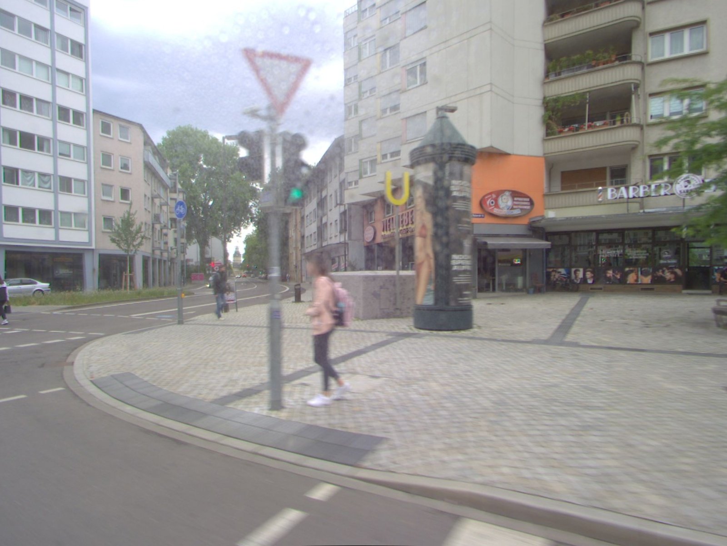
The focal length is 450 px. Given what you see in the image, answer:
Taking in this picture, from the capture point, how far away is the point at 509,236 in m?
22.4

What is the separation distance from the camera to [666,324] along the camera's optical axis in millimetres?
11640

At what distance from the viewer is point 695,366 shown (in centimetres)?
725

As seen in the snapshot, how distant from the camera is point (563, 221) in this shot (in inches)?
837

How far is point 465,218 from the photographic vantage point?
11065 mm

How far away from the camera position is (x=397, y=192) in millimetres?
30966

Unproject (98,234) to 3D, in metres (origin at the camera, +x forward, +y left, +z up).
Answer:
(39.89, 23.87, 3.33)

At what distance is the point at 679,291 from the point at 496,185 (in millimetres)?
9575

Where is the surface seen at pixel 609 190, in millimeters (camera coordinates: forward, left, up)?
(20908, -11383, 3649)

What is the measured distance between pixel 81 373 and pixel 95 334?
5849 millimetres

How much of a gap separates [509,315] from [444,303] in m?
4.05

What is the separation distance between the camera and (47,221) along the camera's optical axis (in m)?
36.3

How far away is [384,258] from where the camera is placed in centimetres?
3985

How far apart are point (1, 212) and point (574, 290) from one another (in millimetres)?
39632

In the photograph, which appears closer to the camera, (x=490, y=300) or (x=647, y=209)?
(x=490, y=300)

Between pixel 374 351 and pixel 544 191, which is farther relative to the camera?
pixel 544 191

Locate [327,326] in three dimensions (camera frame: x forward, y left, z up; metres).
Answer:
(5.19, 0.41, -0.61)

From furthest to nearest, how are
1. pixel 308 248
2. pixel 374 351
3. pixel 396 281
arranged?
pixel 308 248 > pixel 396 281 > pixel 374 351

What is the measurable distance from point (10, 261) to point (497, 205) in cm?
3863

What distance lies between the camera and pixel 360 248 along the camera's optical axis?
129ft

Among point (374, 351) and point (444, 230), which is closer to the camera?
point (374, 351)

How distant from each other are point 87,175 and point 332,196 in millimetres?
22113

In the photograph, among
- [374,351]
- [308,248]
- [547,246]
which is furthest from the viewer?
[308,248]
